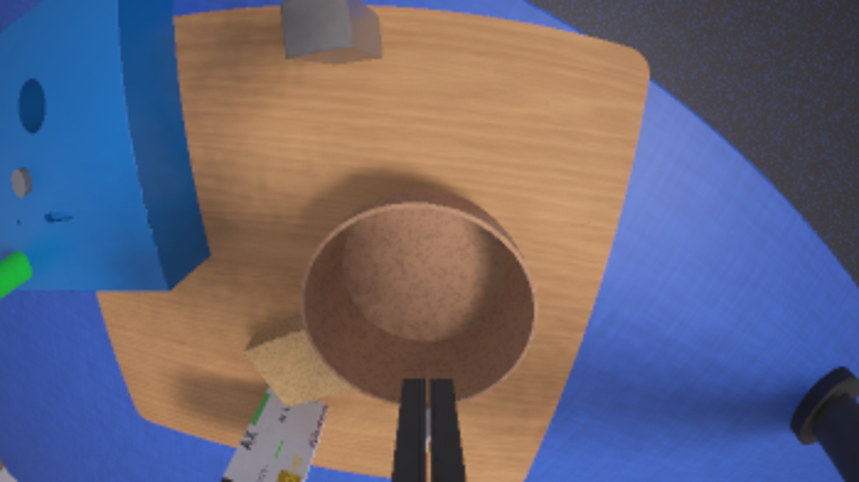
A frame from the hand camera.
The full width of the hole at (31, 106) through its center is 3.3 centimeters.
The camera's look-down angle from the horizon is 68 degrees.
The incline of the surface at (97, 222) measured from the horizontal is 0 degrees.
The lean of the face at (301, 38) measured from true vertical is 89 degrees.
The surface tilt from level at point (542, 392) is 0 degrees.
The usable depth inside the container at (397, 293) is 4.9 centimeters.
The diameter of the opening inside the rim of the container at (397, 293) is 10.4 centimeters.
